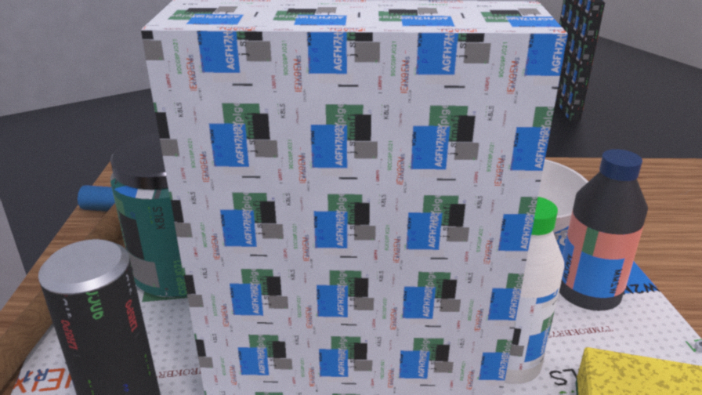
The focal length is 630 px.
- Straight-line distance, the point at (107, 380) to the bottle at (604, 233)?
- About 38.7cm.
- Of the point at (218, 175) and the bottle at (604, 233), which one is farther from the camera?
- The bottle at (604, 233).
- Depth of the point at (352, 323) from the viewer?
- About 38.5cm.
